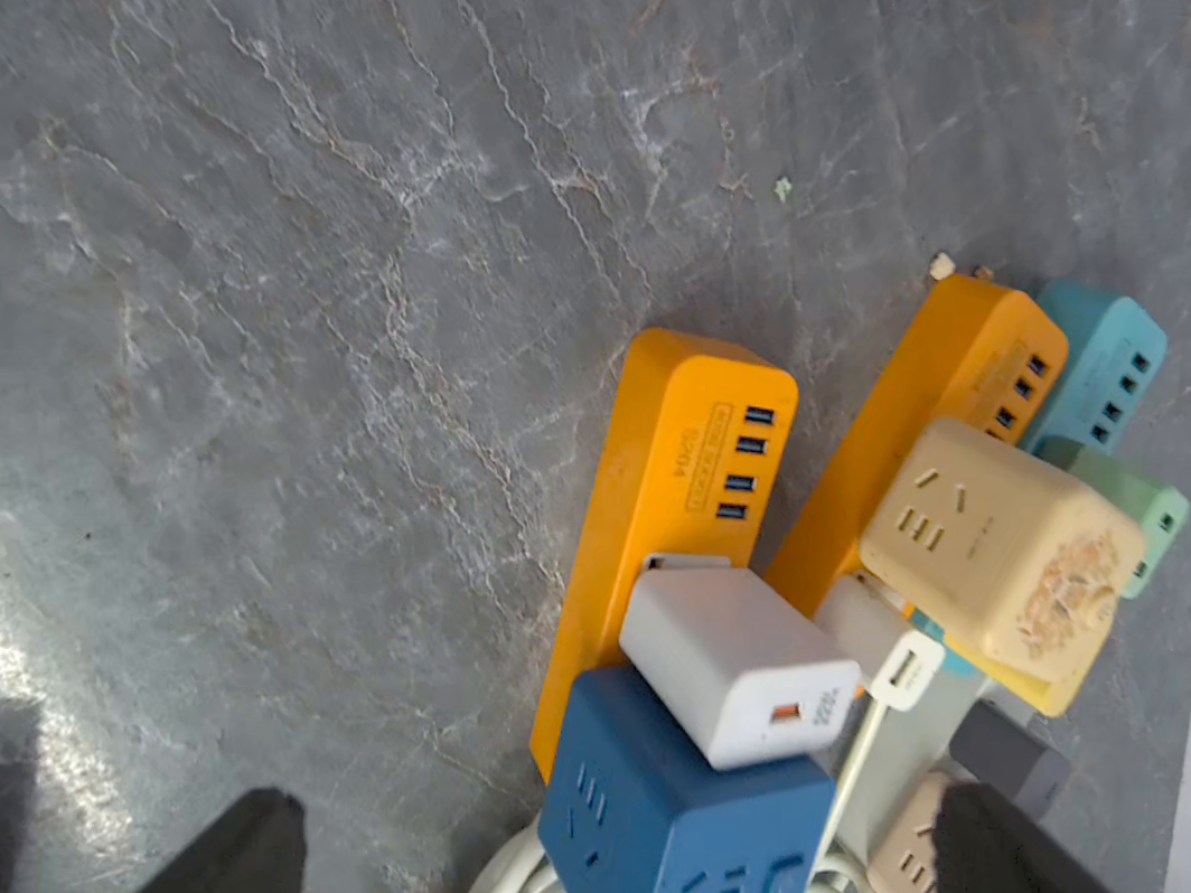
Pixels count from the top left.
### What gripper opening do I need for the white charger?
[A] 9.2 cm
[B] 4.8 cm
[B] 4.8 cm

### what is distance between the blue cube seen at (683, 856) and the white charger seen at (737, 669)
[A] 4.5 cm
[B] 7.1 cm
[A] 4.5 cm

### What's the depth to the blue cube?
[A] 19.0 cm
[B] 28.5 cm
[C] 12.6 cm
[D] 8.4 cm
[A] 19.0 cm

